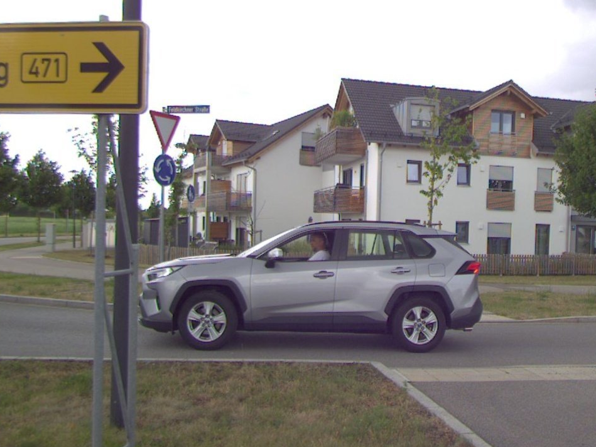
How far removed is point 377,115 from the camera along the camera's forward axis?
1251 inches

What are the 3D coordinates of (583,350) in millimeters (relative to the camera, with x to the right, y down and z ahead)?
(3875, 1647, 7981)

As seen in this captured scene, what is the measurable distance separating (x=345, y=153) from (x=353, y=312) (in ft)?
89.0

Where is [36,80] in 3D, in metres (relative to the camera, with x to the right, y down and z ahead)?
(-1.35, -0.72, 3.43)

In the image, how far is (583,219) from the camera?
32.5m

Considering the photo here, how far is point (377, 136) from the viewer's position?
29.9 metres

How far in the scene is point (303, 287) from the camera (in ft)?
25.6

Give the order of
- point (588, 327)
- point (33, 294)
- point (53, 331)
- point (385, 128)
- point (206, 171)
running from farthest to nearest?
point (206, 171) → point (385, 128) → point (33, 294) → point (588, 327) → point (53, 331)

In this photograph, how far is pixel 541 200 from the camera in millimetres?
32074

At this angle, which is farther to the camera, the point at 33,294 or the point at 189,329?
the point at 33,294

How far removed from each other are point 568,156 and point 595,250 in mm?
12225

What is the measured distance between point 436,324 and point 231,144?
130 feet

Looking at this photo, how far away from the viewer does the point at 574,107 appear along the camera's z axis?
17825mm

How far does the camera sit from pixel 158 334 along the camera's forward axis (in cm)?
852

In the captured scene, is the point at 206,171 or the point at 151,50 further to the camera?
the point at 206,171

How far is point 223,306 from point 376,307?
6.27 feet

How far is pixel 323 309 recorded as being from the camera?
7729 mm

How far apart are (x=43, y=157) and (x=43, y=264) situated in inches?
1131

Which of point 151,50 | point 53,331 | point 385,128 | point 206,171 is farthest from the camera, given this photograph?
point 206,171

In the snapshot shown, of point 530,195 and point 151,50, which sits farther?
point 530,195

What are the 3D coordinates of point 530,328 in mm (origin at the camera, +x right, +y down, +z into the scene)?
(3863, 1683, 9891)

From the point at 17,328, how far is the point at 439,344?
562 cm

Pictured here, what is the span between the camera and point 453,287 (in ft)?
26.1
